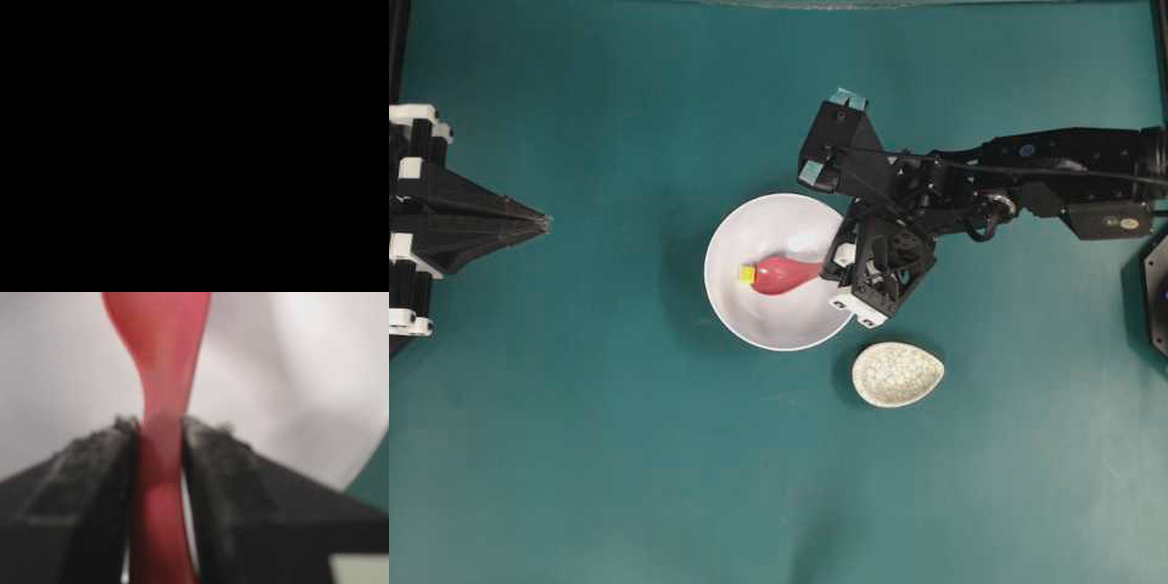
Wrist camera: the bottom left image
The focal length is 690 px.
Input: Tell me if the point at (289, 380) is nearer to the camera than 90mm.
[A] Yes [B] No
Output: B
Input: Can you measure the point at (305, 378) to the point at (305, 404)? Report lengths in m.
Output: 0.008m
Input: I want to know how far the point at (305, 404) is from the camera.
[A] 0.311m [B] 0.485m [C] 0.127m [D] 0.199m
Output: D
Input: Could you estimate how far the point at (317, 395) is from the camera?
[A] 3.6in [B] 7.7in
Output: B
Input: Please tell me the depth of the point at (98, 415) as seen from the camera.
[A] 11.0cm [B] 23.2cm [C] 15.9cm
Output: B
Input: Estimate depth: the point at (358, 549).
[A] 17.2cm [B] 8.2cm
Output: B
